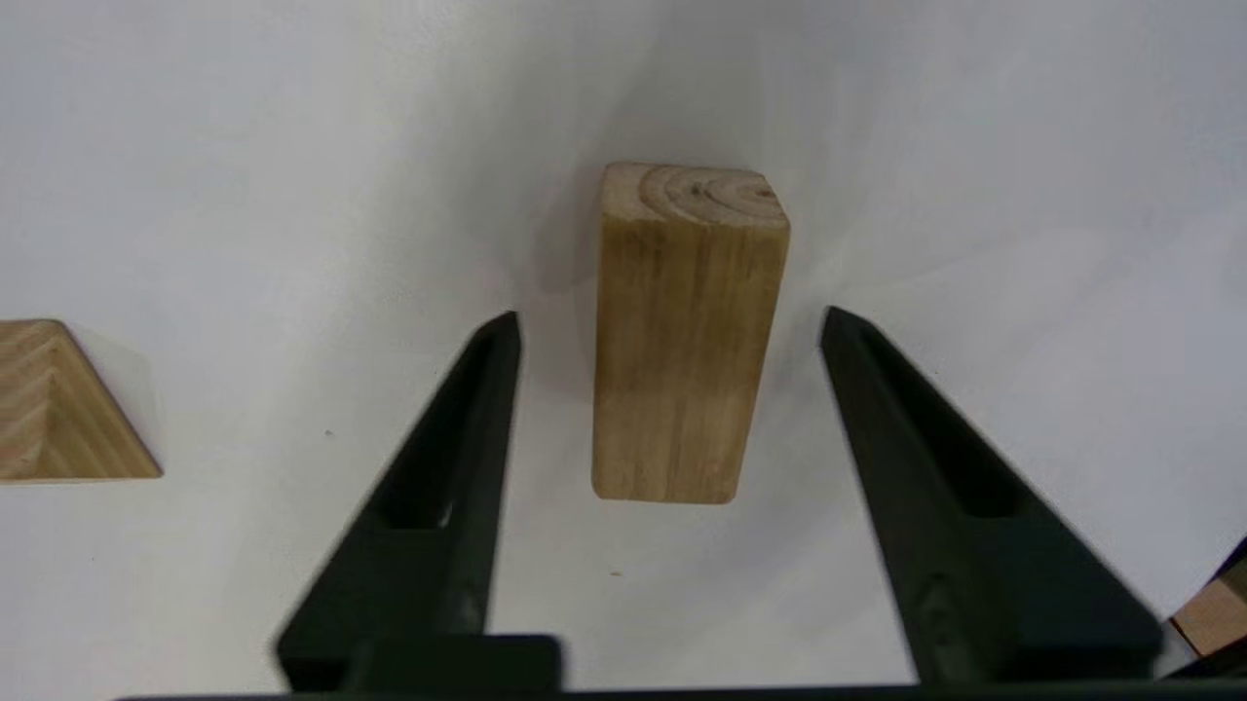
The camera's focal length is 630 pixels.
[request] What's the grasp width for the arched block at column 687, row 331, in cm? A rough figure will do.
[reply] Somewhere near 3 centimeters.
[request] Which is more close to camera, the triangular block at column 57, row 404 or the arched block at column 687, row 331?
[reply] It looks like the arched block is nearer.
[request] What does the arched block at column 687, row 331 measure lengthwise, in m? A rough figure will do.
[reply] I'd put the arched block at column 687, row 331 at 0.06 meters.
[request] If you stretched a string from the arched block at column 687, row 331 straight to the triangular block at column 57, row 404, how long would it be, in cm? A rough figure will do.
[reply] About 14 centimeters apart.
